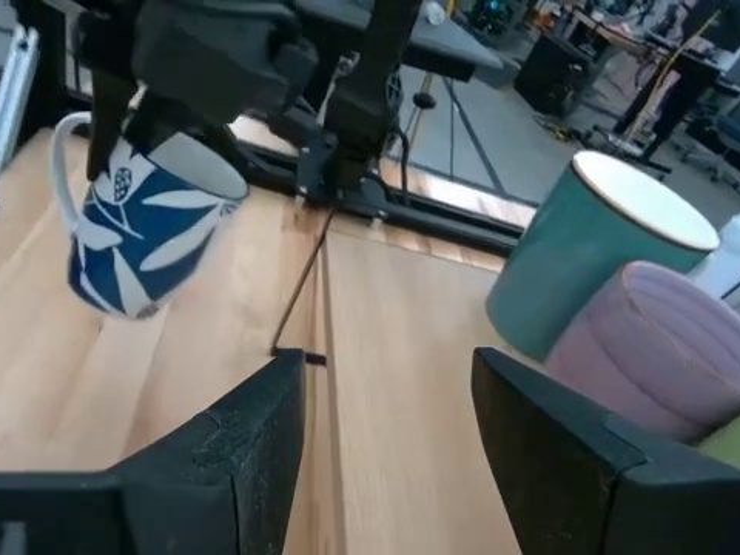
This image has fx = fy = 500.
[request] Give me the depth of the spot at (x=356, y=384).
[reply] About 273mm
[request] Give me the depth of the spot at (x=389, y=94).
[reply] About 574mm
[request] Give me the depth of the spot at (x=461, y=76).
[reply] About 1021mm
[request] Give me the depth of the spot at (x=176, y=224).
[reply] About 291mm
[request] Give me the depth of the spot at (x=167, y=122).
[reply] About 272mm
[request] Give me the depth of the spot at (x=554, y=421).
[reply] About 74mm
